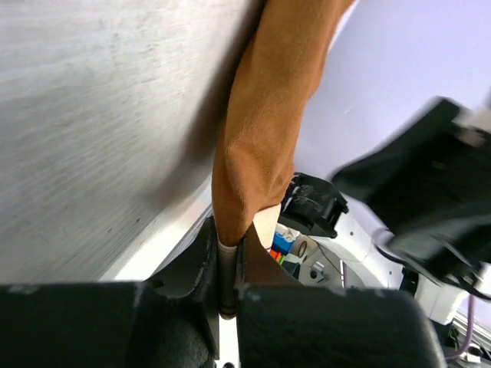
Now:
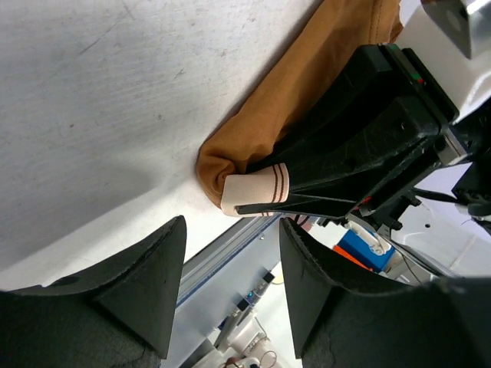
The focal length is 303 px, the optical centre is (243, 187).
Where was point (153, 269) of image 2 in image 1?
on the gripper
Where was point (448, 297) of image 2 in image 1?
on the gripper
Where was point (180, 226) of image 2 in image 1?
on the gripper
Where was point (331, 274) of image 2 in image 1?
on the gripper
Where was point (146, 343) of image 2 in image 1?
on the gripper
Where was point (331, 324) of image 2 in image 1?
on the gripper
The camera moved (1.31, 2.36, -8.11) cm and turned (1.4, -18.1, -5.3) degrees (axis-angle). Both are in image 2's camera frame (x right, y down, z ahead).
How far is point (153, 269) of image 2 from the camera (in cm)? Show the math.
Same point in image 1: it moves with the camera, so can't triangulate
Depth by eye ≈ 9.5 cm
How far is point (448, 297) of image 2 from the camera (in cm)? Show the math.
Same point in image 1: it moves with the camera, so can't triangulate
Depth by eye ≈ 3.2 cm
